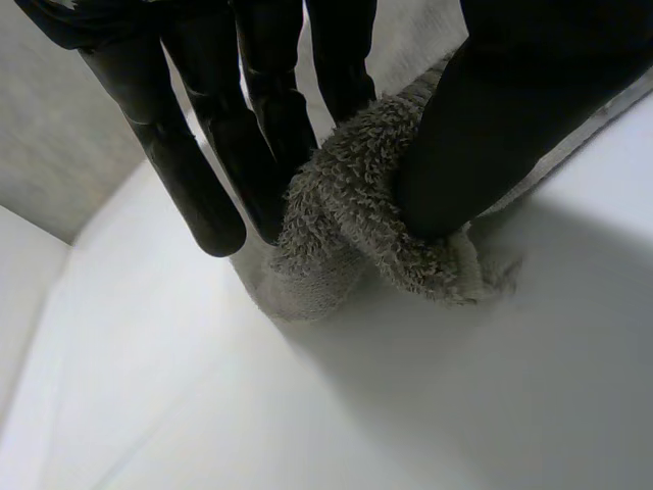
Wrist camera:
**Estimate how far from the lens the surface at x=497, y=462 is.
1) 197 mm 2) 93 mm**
2

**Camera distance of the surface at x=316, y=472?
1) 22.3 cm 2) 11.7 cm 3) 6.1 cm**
2

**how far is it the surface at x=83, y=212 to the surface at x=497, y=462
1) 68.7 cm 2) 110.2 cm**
1

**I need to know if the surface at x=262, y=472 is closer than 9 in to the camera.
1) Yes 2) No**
1

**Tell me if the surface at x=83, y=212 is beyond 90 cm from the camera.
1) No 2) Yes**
1

